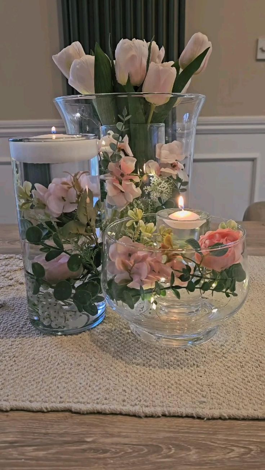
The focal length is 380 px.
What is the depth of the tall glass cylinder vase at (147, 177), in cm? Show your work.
Edge pixels: (53, 100), (204, 99)
Real size ≈ 24.0 cm
Size in pixels = √((204 − 53)² + (100 − 99)²) = 151 px
Depth = focal length × real size ÷ size in pixels = 380 × 24.0 ÷ 151 = 60.4 cm
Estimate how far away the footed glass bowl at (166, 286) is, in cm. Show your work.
Edge pixels: (101, 277), (248, 277)
Real size ≈ 17.6 cm
Size in pixels = 248 − 101 = 147 px
Depth = focal length × real size ÷ size in pixels = 380 × 17.6 ÷ 147 = 45.5 cm
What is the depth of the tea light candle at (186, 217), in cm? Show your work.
Edge pixels: (156, 219), (210, 219)
Real size ≈ 7.7 cm
Size in pixels = 210 − 156 = 54 px
Depth = focal length × real size ÷ size in pixels = 380 × 7.7 ÷ 54 = 54.2 cm
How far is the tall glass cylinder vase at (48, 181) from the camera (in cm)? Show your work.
Edge pixels: (53, 135), (63, 334)
Real size ≈ 26.2 cm
Size in pixels = √((63 − 53)² + (334 − 135)²) = 199 px
Depth = focal length × real size ÷ size in pixels = 380 × 26.2 ÷ 199 = 50.0 cm
